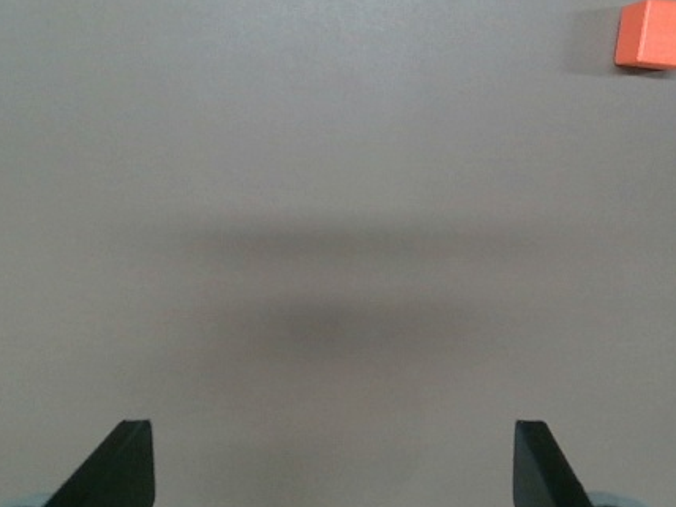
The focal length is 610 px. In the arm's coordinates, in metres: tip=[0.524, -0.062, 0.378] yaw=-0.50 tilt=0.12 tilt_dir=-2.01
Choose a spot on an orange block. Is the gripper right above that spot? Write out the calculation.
Orange block: pixel (659, 29)
Spot straight below the gripper: (359, 185)
Error right in the picture ≈ 0.239 m
Error up in the picture ≈ 0.126 m
Picture right, in the arm's axes = (cos(yaw), sin(yaw)) = (cos(-0.50), sin(-0.50)) = (0.878, -0.479)
Picture up, in the arm's axes = (-sin(yaw), cos(yaw)) = (0.479, 0.878)
Move = error right × picture right + error up × picture up = 0.239 × (0.878, -0.479) + 0.126 × (0.479, 0.878) = (0.270, -0.004) m
Goal = tip + move = (0.524, -0.062) + (0.270, -0.004) = (0.794, -0.066) m
Distance to move = √(0.270² + (-0.004)²) = 0.270 m
Lined up (within 0.02 m)? 0.270 ≥ 0.02, so no
